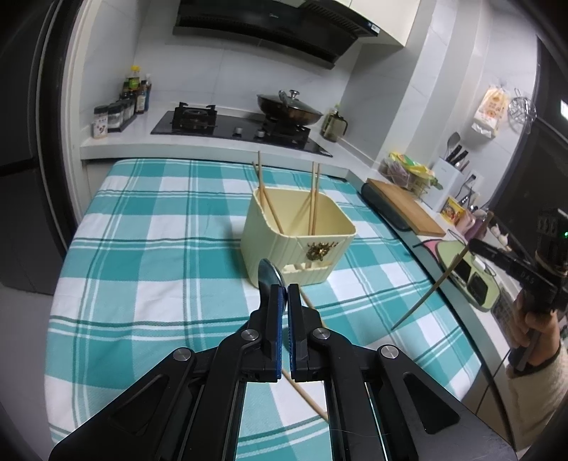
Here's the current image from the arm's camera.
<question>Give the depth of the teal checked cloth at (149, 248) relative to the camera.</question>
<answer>0.339 m</answer>
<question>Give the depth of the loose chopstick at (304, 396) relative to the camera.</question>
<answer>0.234 m</answer>
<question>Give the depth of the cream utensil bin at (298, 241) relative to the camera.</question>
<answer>0.294 m</answer>
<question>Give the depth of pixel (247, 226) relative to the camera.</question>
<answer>0.370 m</answer>
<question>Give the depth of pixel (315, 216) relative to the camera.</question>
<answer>0.401 m</answer>
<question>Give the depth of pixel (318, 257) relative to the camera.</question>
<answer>0.334 m</answer>
